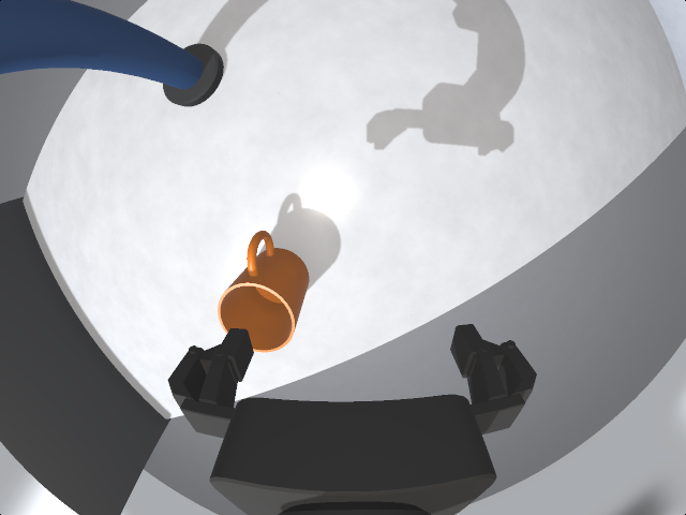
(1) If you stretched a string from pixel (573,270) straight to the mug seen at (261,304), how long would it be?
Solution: approx. 167.8 cm
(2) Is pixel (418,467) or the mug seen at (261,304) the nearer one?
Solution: pixel (418,467)
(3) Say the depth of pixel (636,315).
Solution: approx. 129.1 cm
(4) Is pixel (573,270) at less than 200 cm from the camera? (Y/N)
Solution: Y
